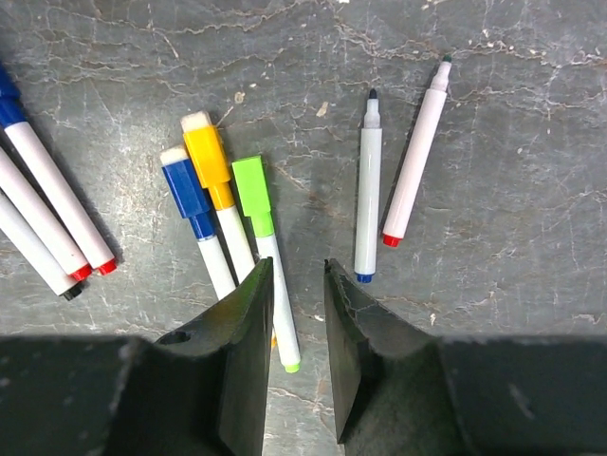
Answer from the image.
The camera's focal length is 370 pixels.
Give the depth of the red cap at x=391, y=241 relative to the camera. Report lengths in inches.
6.7 in
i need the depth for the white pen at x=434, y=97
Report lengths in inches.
6.2 in
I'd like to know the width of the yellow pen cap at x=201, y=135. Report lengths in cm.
1.3 cm
